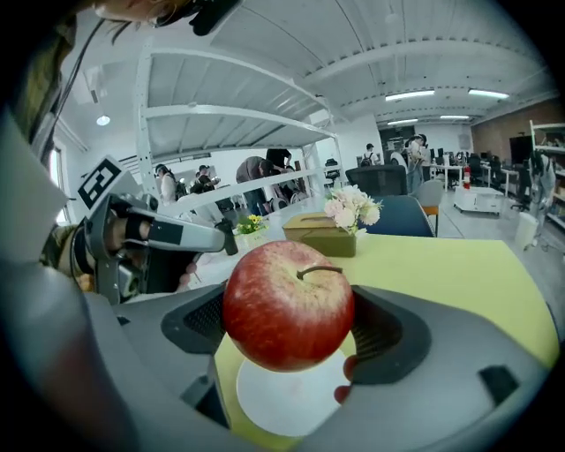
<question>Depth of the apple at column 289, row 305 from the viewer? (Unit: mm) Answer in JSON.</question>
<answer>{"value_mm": 59}</answer>
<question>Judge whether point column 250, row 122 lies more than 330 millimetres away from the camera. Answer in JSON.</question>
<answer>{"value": true}</answer>
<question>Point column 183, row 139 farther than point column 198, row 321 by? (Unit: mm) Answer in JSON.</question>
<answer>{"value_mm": 623}</answer>
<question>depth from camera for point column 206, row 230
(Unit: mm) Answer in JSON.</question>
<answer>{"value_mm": 131}</answer>
